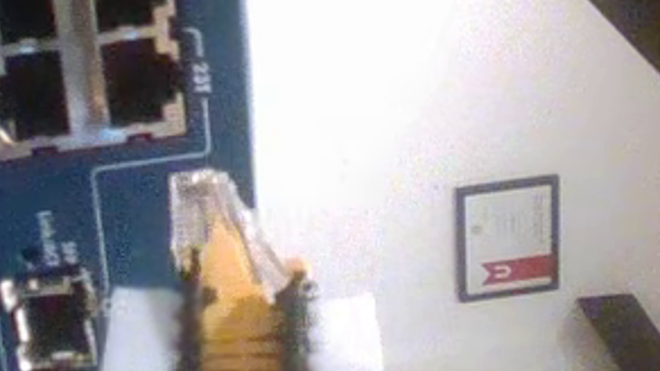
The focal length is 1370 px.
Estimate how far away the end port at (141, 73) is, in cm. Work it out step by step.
Actual size ≈ 1.1 cm
Edge pixels: (138, 42), (148, 123)
Size in the image = sqrt((148 - 138)^2 + (123 - 42)^2) = 82 px
Depth = focal length * actual size / size in the image = 1370 * 1.1 / 82 = 18.4 cm
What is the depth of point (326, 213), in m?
3.079
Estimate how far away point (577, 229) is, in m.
3.176
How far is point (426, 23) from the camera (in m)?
2.917
